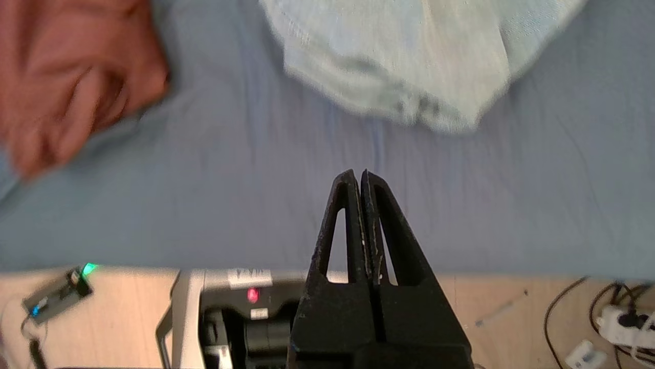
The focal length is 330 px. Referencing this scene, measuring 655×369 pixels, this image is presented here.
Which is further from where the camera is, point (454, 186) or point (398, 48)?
point (454, 186)

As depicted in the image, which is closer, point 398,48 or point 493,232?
point 398,48

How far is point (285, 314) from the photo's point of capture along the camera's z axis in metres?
0.776

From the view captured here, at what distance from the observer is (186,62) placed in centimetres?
30.7

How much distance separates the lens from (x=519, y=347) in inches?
31.93

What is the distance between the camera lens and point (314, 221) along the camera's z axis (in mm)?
311

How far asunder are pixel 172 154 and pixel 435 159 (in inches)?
9.78

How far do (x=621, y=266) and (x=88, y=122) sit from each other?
514 millimetres

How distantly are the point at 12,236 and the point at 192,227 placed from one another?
240mm

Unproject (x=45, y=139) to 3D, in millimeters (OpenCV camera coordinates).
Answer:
(-296, -48, 339)

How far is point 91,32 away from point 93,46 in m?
0.014

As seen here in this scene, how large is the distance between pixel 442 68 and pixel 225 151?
8.04 inches

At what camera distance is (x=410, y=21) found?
19.3 cm

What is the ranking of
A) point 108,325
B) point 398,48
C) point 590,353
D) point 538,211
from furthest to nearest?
point 108,325
point 590,353
point 538,211
point 398,48

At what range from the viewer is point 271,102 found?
29.5 cm

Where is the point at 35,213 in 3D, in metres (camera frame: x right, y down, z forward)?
(-0.335, 0.031, 0.370)

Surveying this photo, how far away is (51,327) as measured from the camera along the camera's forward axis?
1.305 m

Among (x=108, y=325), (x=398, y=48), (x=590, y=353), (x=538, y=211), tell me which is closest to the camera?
(x=398, y=48)

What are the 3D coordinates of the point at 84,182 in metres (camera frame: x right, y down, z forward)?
(-0.262, -0.003, 0.348)

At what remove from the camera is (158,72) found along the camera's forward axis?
1.033 feet

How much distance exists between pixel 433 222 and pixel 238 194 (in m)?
0.183

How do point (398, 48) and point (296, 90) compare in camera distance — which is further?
point (296, 90)

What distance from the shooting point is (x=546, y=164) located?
10.65 inches
